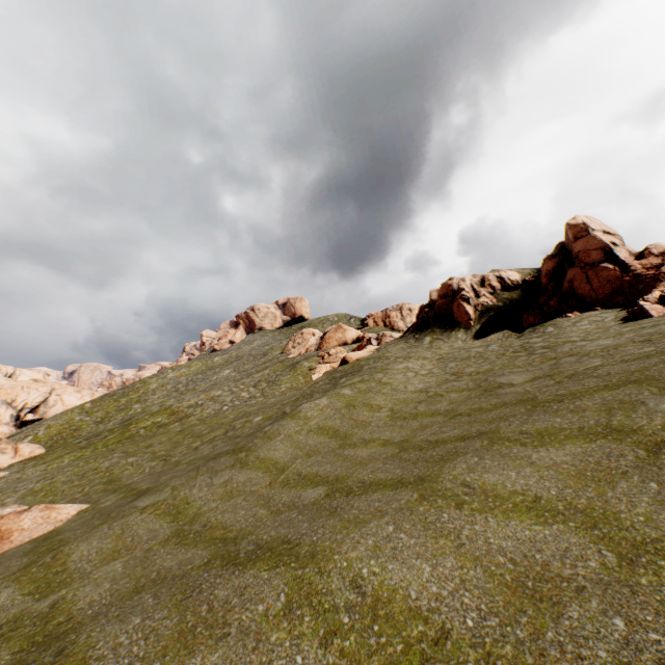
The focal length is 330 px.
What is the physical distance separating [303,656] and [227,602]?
167 cm

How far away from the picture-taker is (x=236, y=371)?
243 feet

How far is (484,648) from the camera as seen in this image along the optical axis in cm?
348

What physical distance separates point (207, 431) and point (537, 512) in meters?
27.7

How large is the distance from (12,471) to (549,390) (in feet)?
170

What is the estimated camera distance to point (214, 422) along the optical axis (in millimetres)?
32500

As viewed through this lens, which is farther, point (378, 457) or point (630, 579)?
point (378, 457)

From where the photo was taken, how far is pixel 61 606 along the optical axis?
671 centimetres

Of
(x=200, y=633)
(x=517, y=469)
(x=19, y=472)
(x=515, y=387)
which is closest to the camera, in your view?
(x=200, y=633)

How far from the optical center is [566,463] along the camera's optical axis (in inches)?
265

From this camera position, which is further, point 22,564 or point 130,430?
point 130,430

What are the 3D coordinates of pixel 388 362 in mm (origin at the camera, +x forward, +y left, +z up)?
(26516, -4433, -2362)

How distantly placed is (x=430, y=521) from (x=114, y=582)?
22.5ft

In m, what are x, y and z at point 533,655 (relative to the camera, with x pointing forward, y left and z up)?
(3.27, -1.98, -3.17)

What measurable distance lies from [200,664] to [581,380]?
12.8m

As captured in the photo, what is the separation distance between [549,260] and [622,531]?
94.9 feet

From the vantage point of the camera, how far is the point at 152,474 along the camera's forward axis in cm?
1955

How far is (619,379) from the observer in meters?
9.96

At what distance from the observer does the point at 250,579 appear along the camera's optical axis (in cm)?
525

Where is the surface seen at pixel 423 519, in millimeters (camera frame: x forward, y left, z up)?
(5754, -1573, -3228)

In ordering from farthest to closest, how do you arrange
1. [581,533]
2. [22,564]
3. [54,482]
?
[54,482] > [22,564] > [581,533]

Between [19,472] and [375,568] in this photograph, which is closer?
[375,568]

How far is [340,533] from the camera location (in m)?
5.96
